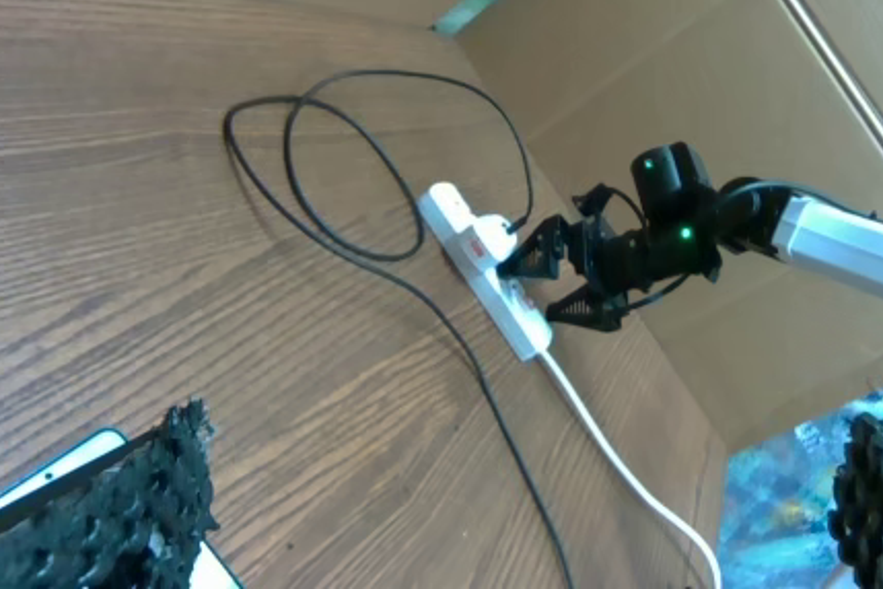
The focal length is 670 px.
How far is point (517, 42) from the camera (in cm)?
107.6
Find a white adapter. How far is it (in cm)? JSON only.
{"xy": [478, 241], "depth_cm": 66.8}
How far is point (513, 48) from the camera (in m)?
1.08
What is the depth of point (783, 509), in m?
1.07
